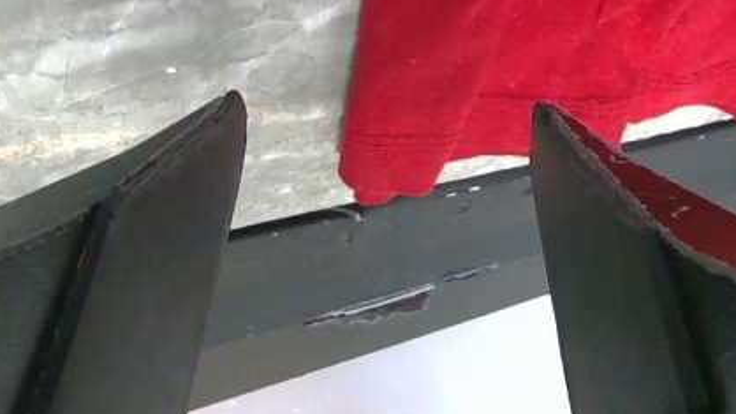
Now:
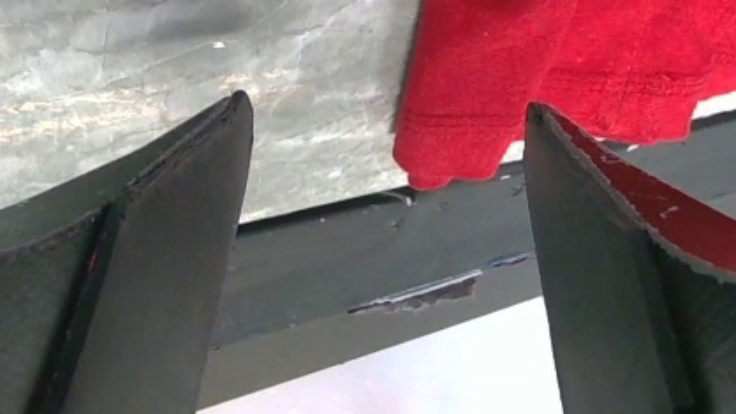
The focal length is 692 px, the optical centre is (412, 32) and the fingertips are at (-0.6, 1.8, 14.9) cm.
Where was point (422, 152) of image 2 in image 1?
[366, 170]
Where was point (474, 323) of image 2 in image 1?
[430, 337]
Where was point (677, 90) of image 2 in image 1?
[605, 113]
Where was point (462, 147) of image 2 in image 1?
[402, 165]
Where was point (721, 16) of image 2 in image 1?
[643, 45]
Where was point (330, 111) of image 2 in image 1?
[278, 132]
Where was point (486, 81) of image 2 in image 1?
[421, 103]
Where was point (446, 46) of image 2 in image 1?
[382, 71]
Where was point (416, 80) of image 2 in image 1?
[356, 102]
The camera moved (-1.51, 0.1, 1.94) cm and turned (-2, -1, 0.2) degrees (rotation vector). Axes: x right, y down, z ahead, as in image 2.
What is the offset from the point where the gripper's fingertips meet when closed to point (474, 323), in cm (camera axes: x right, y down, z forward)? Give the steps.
In image 1: (430, 337)
Lens distortion: small
Corrected for the turn = (430, 337) rotated by (2, 1, -0.2) degrees = (443, 309)
Shift in x = 443 − 474 = -31 px
Pixels from centre = 443 − 412 = 31 px
Depth = (focal length × move right − pixels from centre × move ahead) / shift = (692 × (-1.51) − 31 × 1.94) / (-31) = (-1044.92 − 60.14) / (-31) = -1105.06 / (-31) = 35.6 cm
Right of the camera = (x − centre x) × depth / focal length = (474 − 412) × 35.6 / 692 = 3.2 cm
Down from the camera = (y − centre y) × depth / focal length = (323 − 32) × 35.6 / 692 = 15.0 cm
Offset = (right, down, depth) − fingertips = (3.2, 15.0, 35.6) − (-0.6, 1.8, 14.9) = (3.8, 13.2, 20.7) cm
Would the fingertips close on that exact spot? no
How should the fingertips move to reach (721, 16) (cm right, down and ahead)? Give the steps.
In image 1: (643, 45)
Lens distortion: small
Corrected for the turn = (643, 45) rotated by (2, 1, -0.2) degrees = (657, 20)
Shift in x = 657 − 721 = -64 px
Pixels from centre = 657 − 412 = 245 px
Depth = (focal length × move right − pixels from centre × move ahead) / shift = (692 × (-1.51) − 245 × 1.94) / (-64) = (-1044.92 − 475.3) / (-64) = -1520.22 / (-64) = 23.8 cm
Right of the camera = (x − centre x) × depth / focal length = (721 − 412) × 23.8 / 692 = 10.6 cm
Down from the camera = (y − centre y) × depth / focal length = (16 − 32) × 23.8 / 692 = -0.6 cm
Offset = (right, down, depth) − fingertips = (10.6, -0.6, 23.8) − (-0.6, 1.8, 14.9) = (11.2, -2.4, 8.9) cm
Would the fingertips close on that exact spot? no
